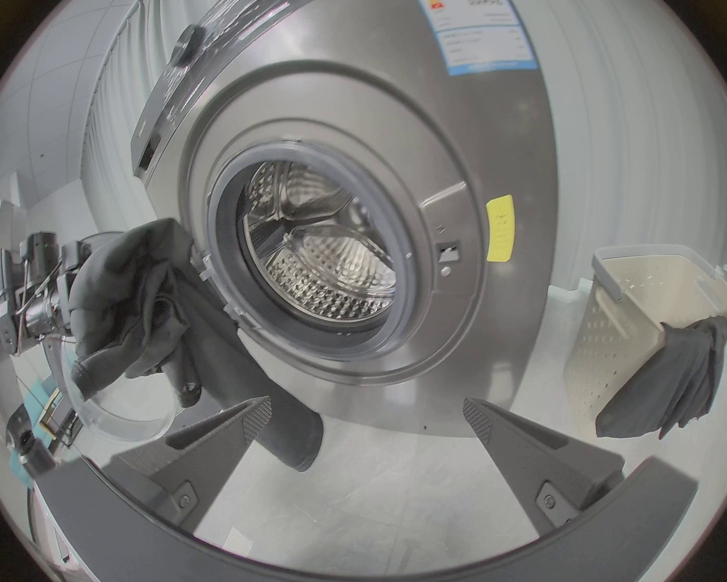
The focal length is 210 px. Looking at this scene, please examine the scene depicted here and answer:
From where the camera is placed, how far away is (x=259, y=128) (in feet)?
0.54

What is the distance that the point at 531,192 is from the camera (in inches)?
4.88

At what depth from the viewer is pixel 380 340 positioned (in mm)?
280

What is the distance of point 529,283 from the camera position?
16.3 cm

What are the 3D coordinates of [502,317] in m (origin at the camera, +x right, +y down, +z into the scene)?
(0.146, 0.027, 0.193)

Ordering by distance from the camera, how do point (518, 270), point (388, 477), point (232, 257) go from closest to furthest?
point (518, 270), point (232, 257), point (388, 477)

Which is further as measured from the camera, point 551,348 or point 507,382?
point 551,348

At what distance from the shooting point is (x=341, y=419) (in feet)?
1.72

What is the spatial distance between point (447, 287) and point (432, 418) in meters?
0.31

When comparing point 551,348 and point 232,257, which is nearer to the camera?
point 232,257

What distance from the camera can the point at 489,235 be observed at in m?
0.15

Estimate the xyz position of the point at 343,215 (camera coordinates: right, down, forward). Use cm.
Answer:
(-5.0, -19.2, 50.9)

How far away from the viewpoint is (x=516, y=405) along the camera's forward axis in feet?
1.34

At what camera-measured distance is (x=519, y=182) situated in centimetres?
12.4

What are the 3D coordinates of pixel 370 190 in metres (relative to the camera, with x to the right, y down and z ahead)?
(0.007, -0.088, 0.171)

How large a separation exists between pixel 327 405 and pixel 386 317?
0.33 meters

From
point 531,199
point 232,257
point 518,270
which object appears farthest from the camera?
point 232,257

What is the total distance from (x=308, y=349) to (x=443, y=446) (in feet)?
1.28

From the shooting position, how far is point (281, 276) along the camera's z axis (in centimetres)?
56.3

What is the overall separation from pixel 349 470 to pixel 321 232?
63.5 cm

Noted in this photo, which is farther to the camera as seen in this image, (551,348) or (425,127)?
(551,348)

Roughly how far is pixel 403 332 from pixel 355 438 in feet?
1.37
